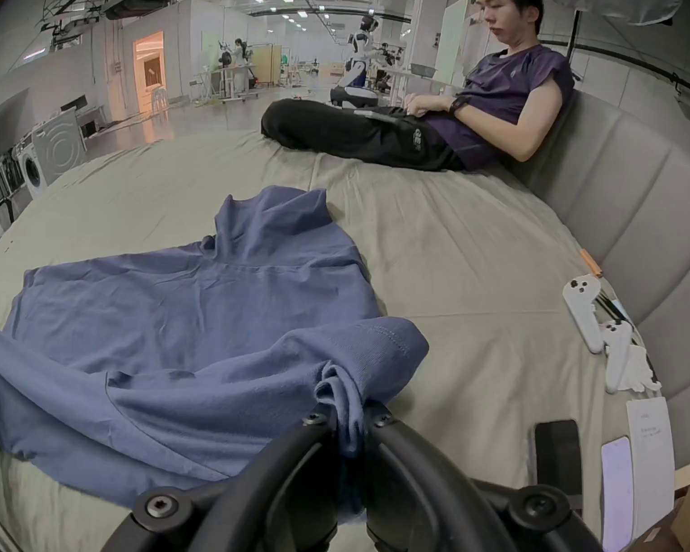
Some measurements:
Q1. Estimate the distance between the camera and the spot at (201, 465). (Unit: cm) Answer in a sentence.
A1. It's 13.4 cm away.

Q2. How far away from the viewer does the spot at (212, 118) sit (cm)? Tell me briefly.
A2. About 316.8 cm from the camera.

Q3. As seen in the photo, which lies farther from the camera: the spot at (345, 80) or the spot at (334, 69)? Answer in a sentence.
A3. The spot at (334, 69) is further.

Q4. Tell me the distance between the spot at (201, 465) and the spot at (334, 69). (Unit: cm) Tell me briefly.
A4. Somewhere around 700.3 cm.

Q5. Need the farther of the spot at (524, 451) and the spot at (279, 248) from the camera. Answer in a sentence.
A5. The farther one is the spot at (279, 248).

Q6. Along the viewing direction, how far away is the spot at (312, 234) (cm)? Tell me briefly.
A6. Approximately 34.9 cm.

